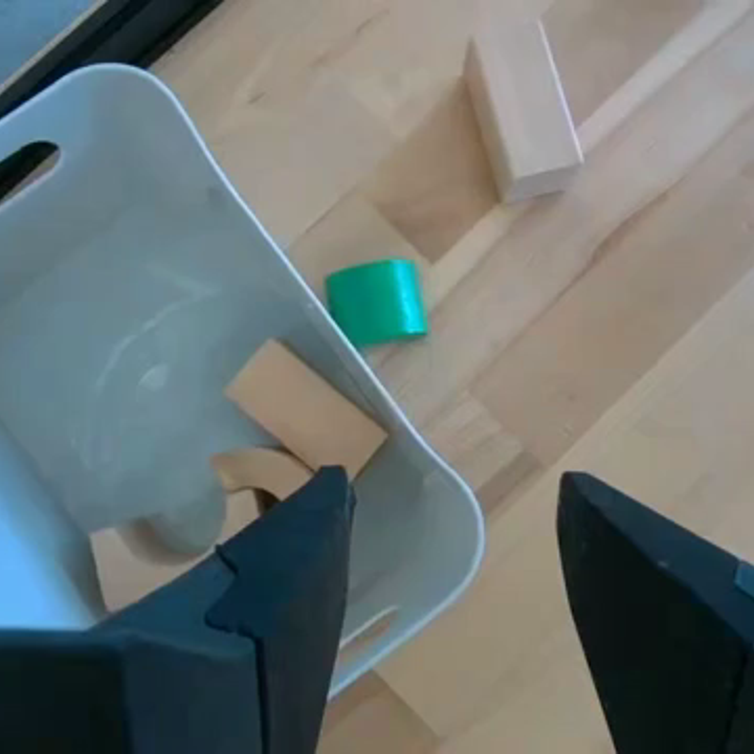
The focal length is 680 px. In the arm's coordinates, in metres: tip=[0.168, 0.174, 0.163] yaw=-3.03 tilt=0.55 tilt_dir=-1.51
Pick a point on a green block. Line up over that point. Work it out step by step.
Green block: pixel (373, 292)
Going straight down, the gripper lands at: (413, 514)
Error right in the picture ≈ -0.016 m
Error up in the picture ≈ 0.085 m
Picture right, in the arm's axes = (cos(yaw), sin(yaw)) = (cos(-3.03), sin(-3.03)) = (-0.994, -0.111)
Picture up, in the arm's axes = (-sin(yaw), cos(yaw)) = (0.111, -0.994)
Move = error right × picture right + error up × picture up = -0.016 × (-0.994, -0.111) + 0.085 × (0.111, -0.994) = (0.025, -0.083) m
Goal = tip + move = (0.168, 0.174) + (0.025, -0.083) = (0.193, 0.091) m
Length of the move = √(0.025² + (-0.083)²) = 0.087 m
Lined up before the move (within 0.02 m)? 0.087 ≥ 0.02, so no
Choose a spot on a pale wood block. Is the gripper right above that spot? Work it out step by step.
Pale wood block: pixel (260, 470)
Going straight down, the gripper lands at: (413, 514)
Error right in the picture ≈ -0.056 m
Error up in the picture ≈ 0.015 m
Picture right, in the arm's axes = (cos(yaw), sin(yaw)) = (cos(-3.03), sin(-3.03)) = (-0.994, -0.111)
Picture up, in the arm's axes = (-sin(yaw), cos(yaw)) = (0.111, -0.994)
Move = error right × picture right + error up × picture up = -0.056 × (-0.994, -0.111) + 0.015 × (0.111, -0.994) = (0.057, -0.009) m
Goal = tip + move = (0.168, 0.174) + (0.057, -0.009) = (0.225, 0.165) m
Length of the move = √(0.057² + (-0.009)²) = 0.058 m
Lined up (within 0.02 m)? 0.058 ≥ 0.02, so no
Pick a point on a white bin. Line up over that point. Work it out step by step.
White bin: pixel (9, 359)
Going straight down, the gripper lands at: (413, 514)
Error right in the picture ≈ -0.165 m
Error up in the picture ≈ 0.063 m
Picture right, in the arm's axes = (cos(yaw), sin(yaw)) = (cos(-3.03), sin(-3.03)) = (-0.994, -0.111)
Picture up, in the arm's axes = (-sin(yaw), cos(yaw)) = (0.111, -0.994)
Move = error right × picture right + error up × picture up = -0.165 × (-0.994, -0.111) + 0.063 × (0.111, -0.994) = (0.171, -0.044) m
Goal = tip + move = (0.168, 0.174) + (0.171, -0.044) = (0.339, 0.130) m
Length of the move = √(0.171² + (-0.044)²) = 0.177 m
Lined up before the move (within 0.02 m)? 0.177 ≥ 0.02, so no
